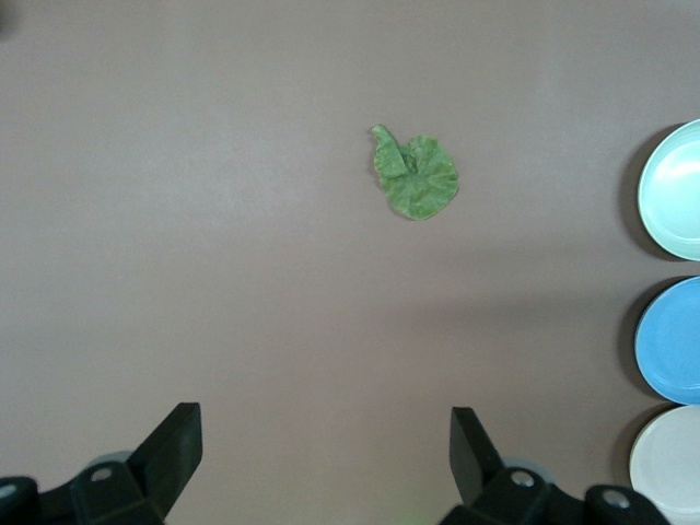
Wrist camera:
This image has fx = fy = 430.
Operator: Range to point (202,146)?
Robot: 0.605 metres
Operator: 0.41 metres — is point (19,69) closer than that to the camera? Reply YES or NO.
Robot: NO
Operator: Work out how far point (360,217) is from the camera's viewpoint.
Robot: 0.613 metres
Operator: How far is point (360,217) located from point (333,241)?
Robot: 0.053 metres
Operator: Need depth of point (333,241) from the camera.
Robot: 0.619 metres
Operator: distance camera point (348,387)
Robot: 0.646 metres
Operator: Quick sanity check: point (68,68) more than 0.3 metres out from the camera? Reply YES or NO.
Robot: YES
